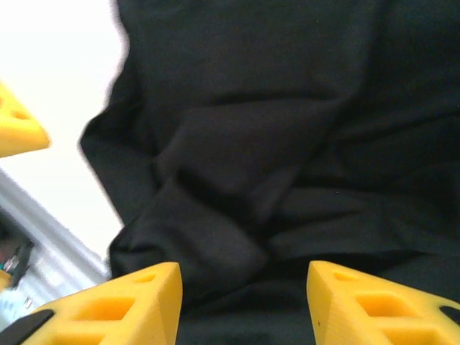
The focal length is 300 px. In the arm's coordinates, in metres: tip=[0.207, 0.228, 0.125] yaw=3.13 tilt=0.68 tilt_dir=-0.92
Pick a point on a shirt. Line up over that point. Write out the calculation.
Shirt: pixel (303, 96)
Going straight down, the gripper lands at: (313, 232)
Error right in the picture ≈ 0.005 m (as if seen from straight overhead; perspective puts the point's pixel left of the landing spot)
Error up in the picture ≈ 0.072 m
Picture right, in the arm's axes = (cos(yaw), sin(yaw)) = (cos(3.13), sin(3.13)) = (-1.000, 0.012)
Picture up, in the arm's axes = (-sin(yaw), cos(yaw)) = (-0.012, -1.000)
Move = error right · picture right + error up · picture up = 0.005 · (-1.000, 0.012) + 0.072 · (-0.012, -1.000) = (-0.006, -0.072) m
Target = tip + move = (0.207, 0.228) + (-0.006, -0.072) = (0.201, 0.156) m
Length of the move = √((-0.006)² + (-0.072)²) = 0.072 m
Already lined up (within 0.02 m)? 0.072 ≥ 0.02, so no
